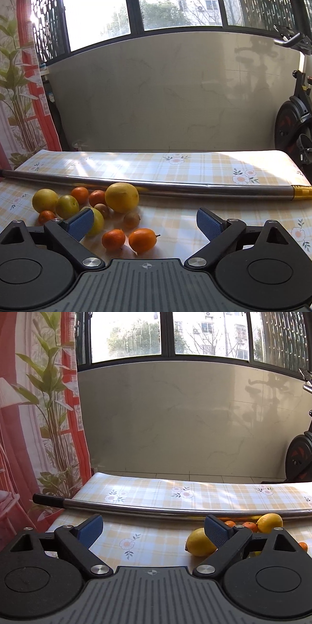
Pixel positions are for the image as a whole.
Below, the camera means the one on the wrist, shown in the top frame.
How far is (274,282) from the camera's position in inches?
1.49

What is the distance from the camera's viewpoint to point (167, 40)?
1.32 meters

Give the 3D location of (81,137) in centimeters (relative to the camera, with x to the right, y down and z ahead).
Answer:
(-85.7, -22.8, 195.3)

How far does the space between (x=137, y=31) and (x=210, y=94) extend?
3.051 feet

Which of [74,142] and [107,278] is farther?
[74,142]

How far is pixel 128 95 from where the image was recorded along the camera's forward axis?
162.7 cm

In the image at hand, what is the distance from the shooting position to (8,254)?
44 mm

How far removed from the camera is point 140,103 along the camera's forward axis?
164.7 cm

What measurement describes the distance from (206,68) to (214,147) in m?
0.74

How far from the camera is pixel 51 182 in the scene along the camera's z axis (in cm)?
45.1

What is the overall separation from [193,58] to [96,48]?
36.31 inches

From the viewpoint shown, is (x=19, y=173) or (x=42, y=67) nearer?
(x=19, y=173)

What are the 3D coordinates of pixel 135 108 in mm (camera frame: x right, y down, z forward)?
(-190, -457, 1678)

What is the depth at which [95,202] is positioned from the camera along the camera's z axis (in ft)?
1.16

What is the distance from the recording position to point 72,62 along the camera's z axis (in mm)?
1555

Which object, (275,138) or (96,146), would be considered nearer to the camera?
(275,138)

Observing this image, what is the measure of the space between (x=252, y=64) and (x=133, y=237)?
1.60 metres
